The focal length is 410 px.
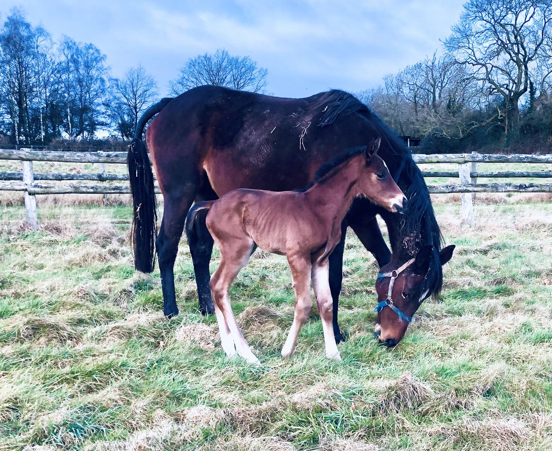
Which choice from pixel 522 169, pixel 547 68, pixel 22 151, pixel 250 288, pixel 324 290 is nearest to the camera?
pixel 324 290

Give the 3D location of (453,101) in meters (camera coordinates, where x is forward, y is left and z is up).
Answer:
(27.59, -12.01, 8.34)

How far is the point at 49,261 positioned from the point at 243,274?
8.14 ft

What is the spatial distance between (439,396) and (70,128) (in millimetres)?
34899

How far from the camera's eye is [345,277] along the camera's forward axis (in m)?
5.06

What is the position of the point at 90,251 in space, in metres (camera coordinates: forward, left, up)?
(5.47, 2.48, -0.34)

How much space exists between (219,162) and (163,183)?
641 millimetres

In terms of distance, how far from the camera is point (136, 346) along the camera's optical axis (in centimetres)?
296

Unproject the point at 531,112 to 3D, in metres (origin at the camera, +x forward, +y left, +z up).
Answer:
(24.31, -15.21, 6.75)

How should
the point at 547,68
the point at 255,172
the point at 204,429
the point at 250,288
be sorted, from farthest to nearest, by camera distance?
the point at 547,68, the point at 250,288, the point at 255,172, the point at 204,429

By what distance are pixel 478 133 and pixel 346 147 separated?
27.4 m

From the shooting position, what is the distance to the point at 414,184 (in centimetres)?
337

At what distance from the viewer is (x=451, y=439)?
202 centimetres

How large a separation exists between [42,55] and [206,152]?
3432 cm

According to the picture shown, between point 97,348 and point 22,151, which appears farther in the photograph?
point 22,151

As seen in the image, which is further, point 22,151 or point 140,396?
point 22,151

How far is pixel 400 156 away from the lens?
350 centimetres

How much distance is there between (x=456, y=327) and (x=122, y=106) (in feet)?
113

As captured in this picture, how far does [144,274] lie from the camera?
15.2ft

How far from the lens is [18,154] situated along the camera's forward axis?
7.38 meters

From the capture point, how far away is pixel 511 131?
82.9 feet

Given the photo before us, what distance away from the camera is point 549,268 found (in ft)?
16.6
